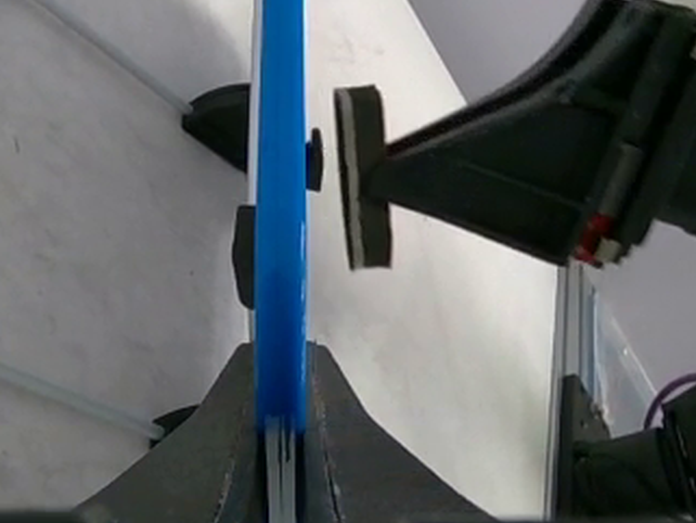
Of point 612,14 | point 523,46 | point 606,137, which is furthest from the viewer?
point 523,46

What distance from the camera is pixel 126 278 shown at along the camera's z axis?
0.31m

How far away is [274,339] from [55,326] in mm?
177

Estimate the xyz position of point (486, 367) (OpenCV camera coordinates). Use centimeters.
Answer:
(9.1, 7.0, 57.0)

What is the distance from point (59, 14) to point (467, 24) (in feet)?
1.67

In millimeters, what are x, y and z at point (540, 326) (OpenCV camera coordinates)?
(156, 53, 706)

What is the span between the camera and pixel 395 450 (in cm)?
9.7

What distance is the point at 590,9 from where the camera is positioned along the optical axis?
0.36 m

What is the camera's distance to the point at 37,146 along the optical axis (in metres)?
0.29

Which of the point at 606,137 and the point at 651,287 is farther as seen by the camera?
the point at 651,287

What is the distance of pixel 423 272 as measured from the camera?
1.762ft

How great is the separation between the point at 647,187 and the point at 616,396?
21.42 inches

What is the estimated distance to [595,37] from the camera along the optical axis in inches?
14.02

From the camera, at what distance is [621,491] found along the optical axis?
1.902 feet

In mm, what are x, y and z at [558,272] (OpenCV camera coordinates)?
(199, 10, 825)

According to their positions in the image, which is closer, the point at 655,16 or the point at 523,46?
the point at 655,16

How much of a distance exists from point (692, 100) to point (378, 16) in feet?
1.24

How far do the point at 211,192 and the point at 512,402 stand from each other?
299 mm

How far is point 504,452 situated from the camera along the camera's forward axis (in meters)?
0.54

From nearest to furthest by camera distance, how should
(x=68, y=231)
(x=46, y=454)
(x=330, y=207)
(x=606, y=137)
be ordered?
(x=46, y=454) → (x=68, y=231) → (x=606, y=137) → (x=330, y=207)

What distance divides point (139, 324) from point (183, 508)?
0.780ft

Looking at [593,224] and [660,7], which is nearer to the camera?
[660,7]

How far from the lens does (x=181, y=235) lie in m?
0.35
